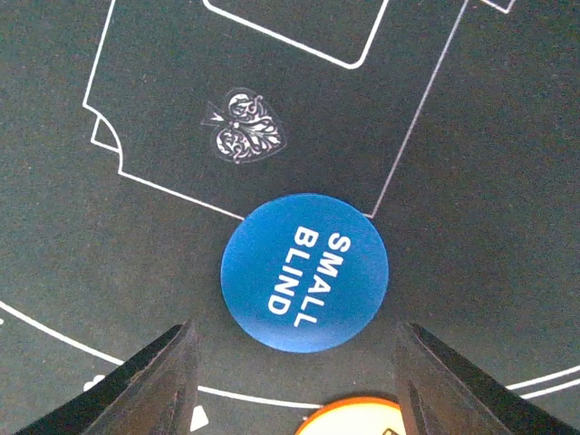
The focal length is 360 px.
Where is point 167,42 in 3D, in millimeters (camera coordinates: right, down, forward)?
(-32, -47, 94)

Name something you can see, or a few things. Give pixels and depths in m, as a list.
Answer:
- orange disc [358, 420]: 0.116 m
- round mat [304, 273]: 0.106 m

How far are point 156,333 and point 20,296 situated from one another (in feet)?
0.138

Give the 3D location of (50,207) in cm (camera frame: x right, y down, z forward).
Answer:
(-6.8, -0.3, 10.1)

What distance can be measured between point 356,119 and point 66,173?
0.273 ft

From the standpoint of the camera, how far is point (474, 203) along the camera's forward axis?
0.105 metres

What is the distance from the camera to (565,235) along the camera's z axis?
0.108 m

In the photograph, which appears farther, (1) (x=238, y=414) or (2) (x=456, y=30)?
(1) (x=238, y=414)

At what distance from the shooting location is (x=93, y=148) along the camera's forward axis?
0.098 m

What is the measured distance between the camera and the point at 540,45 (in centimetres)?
9.7

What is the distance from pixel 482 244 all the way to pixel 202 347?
0.093m

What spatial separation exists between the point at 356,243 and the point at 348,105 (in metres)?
0.039

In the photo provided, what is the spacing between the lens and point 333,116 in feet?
0.325

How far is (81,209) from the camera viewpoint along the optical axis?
102 mm

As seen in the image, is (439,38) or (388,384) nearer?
(439,38)

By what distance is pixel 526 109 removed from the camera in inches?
3.95

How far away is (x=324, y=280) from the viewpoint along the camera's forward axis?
0.106 metres
